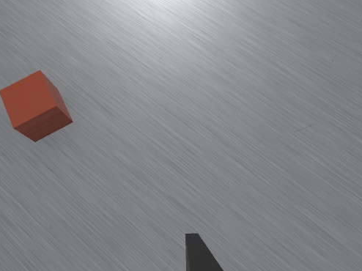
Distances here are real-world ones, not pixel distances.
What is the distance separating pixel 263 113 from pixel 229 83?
2.9 centimetres

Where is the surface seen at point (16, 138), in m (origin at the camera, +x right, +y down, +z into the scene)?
(-0.107, 0.002, 0.226)

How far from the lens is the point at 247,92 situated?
8.85 inches

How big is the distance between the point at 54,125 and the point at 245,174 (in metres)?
0.12

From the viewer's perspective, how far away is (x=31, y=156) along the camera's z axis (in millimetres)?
221

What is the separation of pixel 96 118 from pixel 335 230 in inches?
6.10

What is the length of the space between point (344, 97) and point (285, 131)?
0.142ft

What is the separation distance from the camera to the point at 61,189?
8.41 inches

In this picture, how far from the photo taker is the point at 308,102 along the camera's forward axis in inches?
8.66

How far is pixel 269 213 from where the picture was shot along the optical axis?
0.20 meters

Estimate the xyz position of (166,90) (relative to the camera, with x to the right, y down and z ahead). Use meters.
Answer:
(-0.009, -0.029, 0.229)

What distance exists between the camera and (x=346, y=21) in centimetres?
23.6

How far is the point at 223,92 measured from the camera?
226mm

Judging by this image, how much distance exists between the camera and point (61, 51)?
0.803ft

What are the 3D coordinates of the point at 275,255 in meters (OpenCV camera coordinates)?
(0.051, 0.065, 0.194)

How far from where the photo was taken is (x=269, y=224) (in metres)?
0.20
